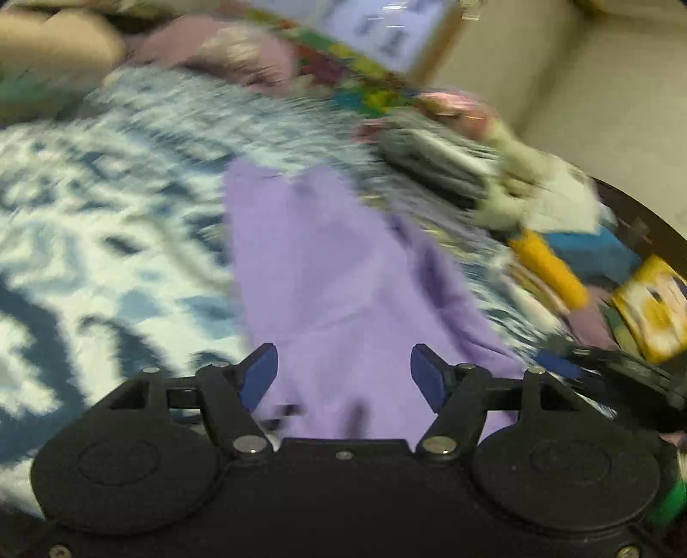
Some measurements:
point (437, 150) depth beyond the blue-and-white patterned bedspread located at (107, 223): 33.5cm
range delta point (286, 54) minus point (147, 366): 96.0cm
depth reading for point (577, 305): 51.1cm
